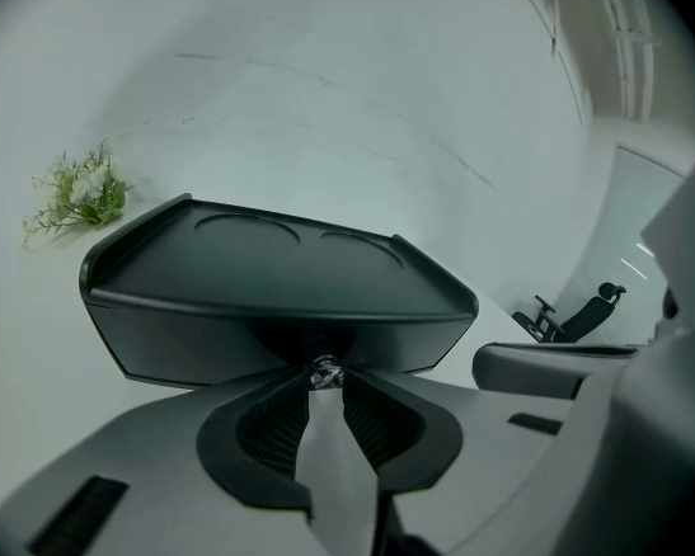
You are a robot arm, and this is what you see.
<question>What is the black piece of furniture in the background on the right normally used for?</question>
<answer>Sitting on</answer>
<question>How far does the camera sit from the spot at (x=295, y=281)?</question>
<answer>around 4.2 inches</answer>
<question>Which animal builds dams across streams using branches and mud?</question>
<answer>The beaver</answer>
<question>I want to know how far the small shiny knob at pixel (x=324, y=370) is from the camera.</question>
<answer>around 3.9 inches</answer>
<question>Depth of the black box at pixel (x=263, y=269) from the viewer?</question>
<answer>around 4.1 inches</answer>
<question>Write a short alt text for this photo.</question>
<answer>A gripper reaches toward a dark box-like object on a white marbled surface, with a small bunch of white flowers nearby.</answer>
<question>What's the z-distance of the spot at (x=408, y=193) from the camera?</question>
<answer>around 18.5 inches</answer>
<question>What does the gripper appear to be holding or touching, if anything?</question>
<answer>Its jaws are at a small shiny knob on the front of the dark box-like object.</answer>
